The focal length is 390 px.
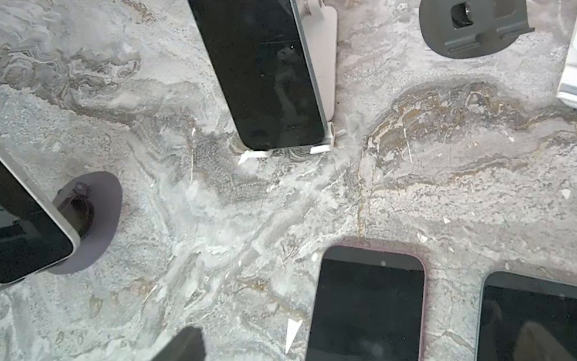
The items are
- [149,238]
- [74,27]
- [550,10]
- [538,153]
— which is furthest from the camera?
[74,27]

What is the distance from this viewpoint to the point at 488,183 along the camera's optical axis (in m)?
0.249

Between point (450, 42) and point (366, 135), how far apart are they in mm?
90

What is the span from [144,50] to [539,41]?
0.381 m

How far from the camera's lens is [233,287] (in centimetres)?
30.9

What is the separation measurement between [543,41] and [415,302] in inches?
7.84

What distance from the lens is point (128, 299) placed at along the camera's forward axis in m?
0.345

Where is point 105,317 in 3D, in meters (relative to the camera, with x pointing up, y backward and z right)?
(-0.094, -0.348, -0.134)

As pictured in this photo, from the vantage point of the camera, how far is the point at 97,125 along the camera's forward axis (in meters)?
0.426

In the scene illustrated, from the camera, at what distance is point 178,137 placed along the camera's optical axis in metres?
0.376

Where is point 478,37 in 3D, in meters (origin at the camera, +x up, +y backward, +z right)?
(0.094, -0.248, 0.133)

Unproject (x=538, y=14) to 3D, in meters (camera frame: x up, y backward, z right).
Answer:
(0.120, -0.263, 0.193)

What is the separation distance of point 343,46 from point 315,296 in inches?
7.50

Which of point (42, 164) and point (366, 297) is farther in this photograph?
point (42, 164)

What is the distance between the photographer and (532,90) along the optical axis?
25.1 cm

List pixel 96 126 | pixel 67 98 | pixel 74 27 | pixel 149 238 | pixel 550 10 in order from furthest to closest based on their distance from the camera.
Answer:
pixel 74 27 → pixel 67 98 → pixel 96 126 → pixel 149 238 → pixel 550 10

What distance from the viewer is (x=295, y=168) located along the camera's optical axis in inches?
12.42

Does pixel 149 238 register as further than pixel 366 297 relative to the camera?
Yes

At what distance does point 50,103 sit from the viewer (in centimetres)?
46.8

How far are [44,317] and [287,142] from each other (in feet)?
0.780

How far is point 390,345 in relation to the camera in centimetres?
24.0

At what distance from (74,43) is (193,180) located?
26.0cm

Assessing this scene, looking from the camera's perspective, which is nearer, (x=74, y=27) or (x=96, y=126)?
(x=96, y=126)
